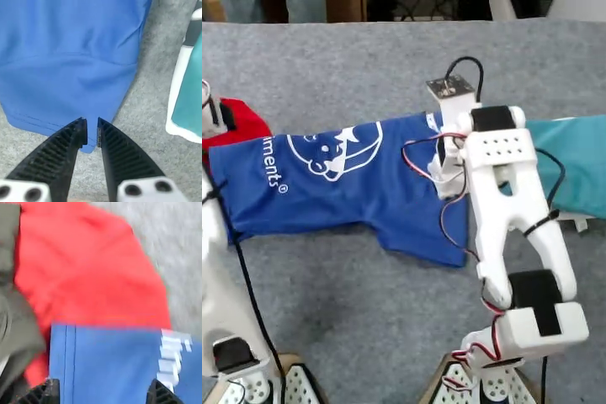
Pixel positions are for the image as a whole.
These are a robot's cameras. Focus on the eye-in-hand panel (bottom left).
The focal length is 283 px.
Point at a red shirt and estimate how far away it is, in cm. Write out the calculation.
Pixel: (88, 267)
Edges: (14, 283), (105, 211)
Span in the image = sqrt((105 - 14)^2 + (283 - 211)^2) = 116 px
Physical span: about 8.1 cm
Depth = focal length * physical span / span in the image = 283 * 8.1 / 116 = 19.8 cm
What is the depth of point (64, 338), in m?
0.196
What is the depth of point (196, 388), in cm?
19.9
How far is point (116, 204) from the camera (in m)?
0.200
